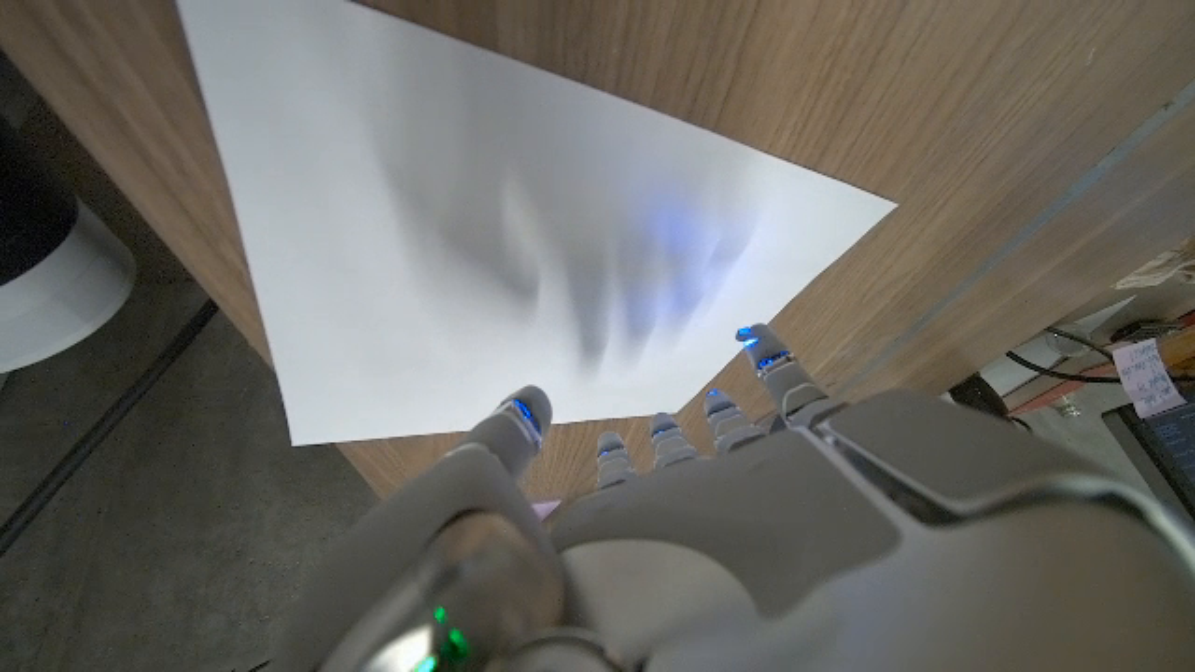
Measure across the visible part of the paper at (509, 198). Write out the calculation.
Real size ~ 22.3 cm
Edges: (239, 222), (814, 173)
Size in pixels = sqrt((814 - 239)**2 + (222 - 173)**2) = 577 px
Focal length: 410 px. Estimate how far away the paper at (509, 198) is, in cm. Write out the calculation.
Depth = focal length * real size / size in pixels = 410 * 22.3 / 577 = 15.8 cm
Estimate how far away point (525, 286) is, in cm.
19.2
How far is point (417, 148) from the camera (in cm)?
13.1
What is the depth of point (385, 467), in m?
0.297
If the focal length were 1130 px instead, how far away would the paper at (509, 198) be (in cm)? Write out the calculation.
Depth = focal length * real size / size in pixels = 1130 * 22.3 / 577 = 43.7 cm
